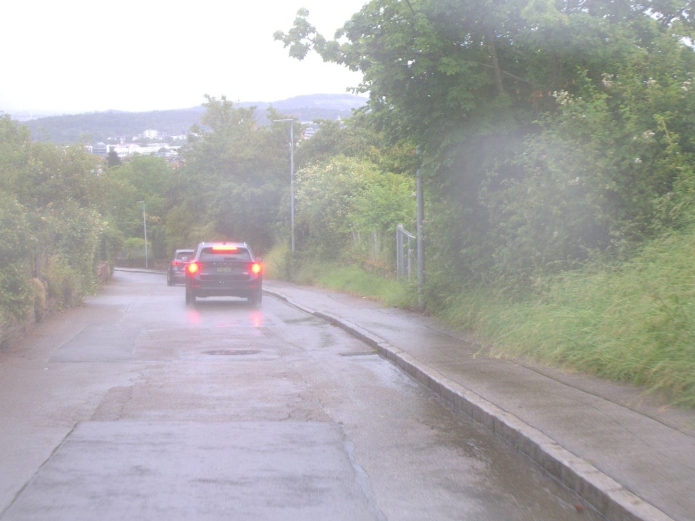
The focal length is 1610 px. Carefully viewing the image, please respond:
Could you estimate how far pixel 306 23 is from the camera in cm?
2276

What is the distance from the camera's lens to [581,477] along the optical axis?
930 centimetres

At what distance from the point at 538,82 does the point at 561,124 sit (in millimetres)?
930

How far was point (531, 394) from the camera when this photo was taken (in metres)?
13.6

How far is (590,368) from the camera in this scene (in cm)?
1520

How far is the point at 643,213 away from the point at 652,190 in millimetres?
530

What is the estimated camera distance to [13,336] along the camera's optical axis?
62.7ft

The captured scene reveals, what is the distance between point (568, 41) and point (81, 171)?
60.4 ft

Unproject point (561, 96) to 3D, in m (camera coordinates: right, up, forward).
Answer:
(3.09, 2.35, 23.27)

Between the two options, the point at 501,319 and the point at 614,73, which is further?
the point at 614,73

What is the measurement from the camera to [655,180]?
19780 millimetres

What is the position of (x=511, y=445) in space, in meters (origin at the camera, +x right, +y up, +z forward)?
(1.15, -1.29, 11.30)

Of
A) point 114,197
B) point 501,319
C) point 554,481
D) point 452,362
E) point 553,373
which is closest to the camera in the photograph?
point 554,481

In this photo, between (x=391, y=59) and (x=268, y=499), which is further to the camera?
(x=391, y=59)

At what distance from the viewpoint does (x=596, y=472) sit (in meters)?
9.30

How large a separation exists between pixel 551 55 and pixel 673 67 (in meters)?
3.65

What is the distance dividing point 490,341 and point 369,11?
5.53 metres

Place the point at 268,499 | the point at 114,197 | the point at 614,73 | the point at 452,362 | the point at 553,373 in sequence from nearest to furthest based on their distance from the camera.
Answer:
the point at 268,499
the point at 553,373
the point at 452,362
the point at 614,73
the point at 114,197

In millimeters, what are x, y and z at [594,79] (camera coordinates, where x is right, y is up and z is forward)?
(3349, 2432, 21818)

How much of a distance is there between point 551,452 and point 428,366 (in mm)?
6292

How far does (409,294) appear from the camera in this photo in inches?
1250

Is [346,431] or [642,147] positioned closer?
[346,431]

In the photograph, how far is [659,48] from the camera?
75.1 ft
